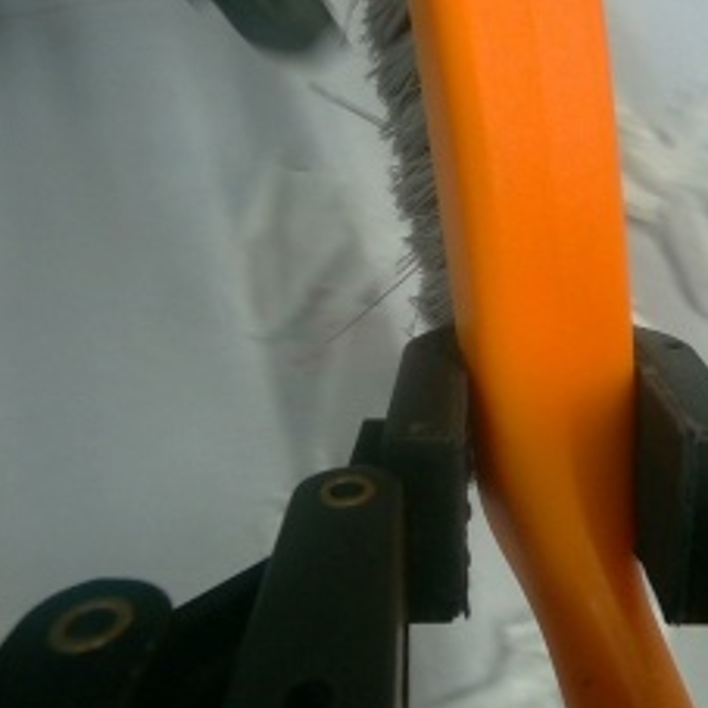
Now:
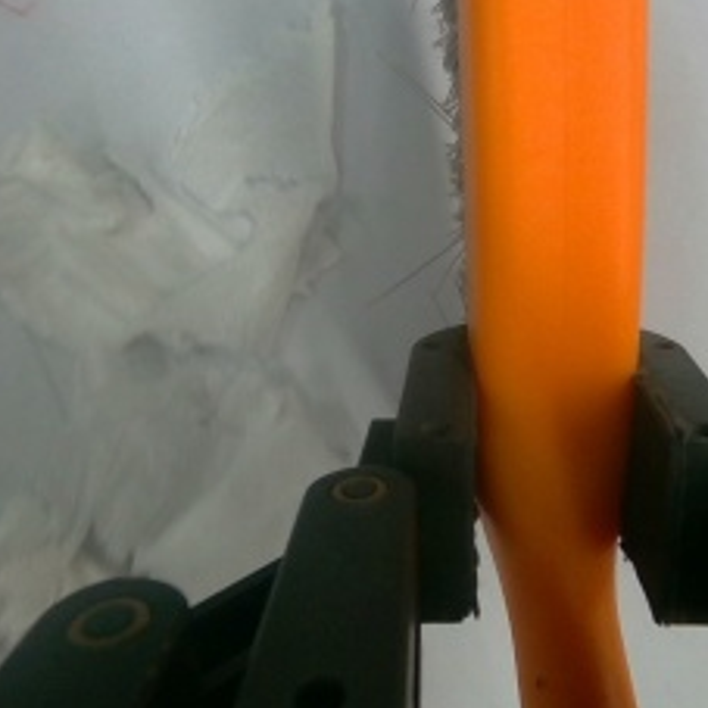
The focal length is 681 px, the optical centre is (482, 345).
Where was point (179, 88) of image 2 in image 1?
[681, 93]
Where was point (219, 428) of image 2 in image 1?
out of view
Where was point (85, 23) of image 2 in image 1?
[627, 62]
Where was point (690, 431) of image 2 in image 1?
on the gripper
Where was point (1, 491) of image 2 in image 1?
hidden
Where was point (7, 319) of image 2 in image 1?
hidden
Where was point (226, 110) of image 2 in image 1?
out of view
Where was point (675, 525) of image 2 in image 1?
on the gripper
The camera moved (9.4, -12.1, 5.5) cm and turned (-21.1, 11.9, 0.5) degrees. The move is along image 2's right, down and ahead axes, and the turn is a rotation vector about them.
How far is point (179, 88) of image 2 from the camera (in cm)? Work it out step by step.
Same point in image 1: (681, 93)
Lens distortion: small
With the camera's turn undone = (681, 93) rotated by (21.1, -11.9, -0.5) degrees = (558, -236)
Disparity in x = 558 − 179 = 379 px
Pixels from centre = 558 − 482 = 76 px
Depth = (focal length × move right − pixels from centre × move ahead) / disparity = (681 × 9.4 − 76 × 5.5) / 379 = (6401.4 − 418) / 379 = 5983.4 / 379 = 15.8 cm
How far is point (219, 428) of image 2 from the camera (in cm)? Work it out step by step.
Same point in image 1: out of view, so can't triangulate
Estimated depth ≈ 15.6 cm
